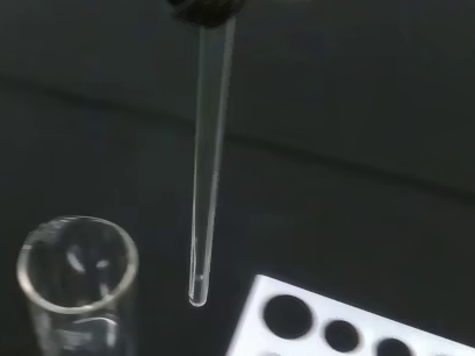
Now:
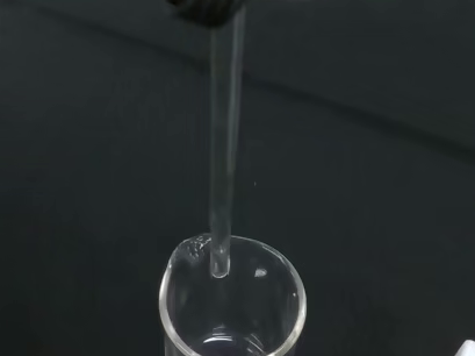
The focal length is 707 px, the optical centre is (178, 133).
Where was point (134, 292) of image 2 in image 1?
[12, 285]
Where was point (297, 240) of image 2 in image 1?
[151, 230]
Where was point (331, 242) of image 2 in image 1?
[178, 229]
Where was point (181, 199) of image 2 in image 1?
[53, 207]
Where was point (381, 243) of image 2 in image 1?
[218, 226]
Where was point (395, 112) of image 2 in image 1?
[231, 122]
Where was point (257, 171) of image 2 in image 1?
[117, 179]
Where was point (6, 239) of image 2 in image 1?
out of view
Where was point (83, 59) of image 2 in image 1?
out of view
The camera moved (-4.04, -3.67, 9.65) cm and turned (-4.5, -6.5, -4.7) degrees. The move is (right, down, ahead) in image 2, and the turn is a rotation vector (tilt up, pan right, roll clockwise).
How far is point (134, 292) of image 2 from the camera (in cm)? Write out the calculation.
In image 1: (12, 285)
Lens distortion: small
Without the rotation = (12, 285) rotated by (4.5, 6.5, 4.7) degrees = (87, 215)
Disparity in y = 215 - 292 = -77 px
Pixels from centre = 215 - 133 = 82 px
Depth = (focal length * move down - pixels from centre * move ahead) / disparity = (707 * (-3.67) - 82 * 9.65) / (-77) = (-2594.69 - 791.3) / (-77) = -3385.99 / (-77) = 44.0 cm
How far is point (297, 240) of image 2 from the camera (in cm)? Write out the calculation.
In image 1: (151, 230)
Lens distortion: small
Without the rotation = (151, 230) rotated by (4.5, 6.5, 4.7) degrees = (226, 175)
Disparity in x = 226 - 297 = -71 px
Pixels from centre = 226 - 178 = 48 px
Depth = (focal length * move right - pixels from centre * move ahead) / disparity = (707 * (-4.04) - 48 * 9.65) / (-71) = (-2856.28 - 463.2) / (-71) = -3319.48 / (-71) = 46.8 cm
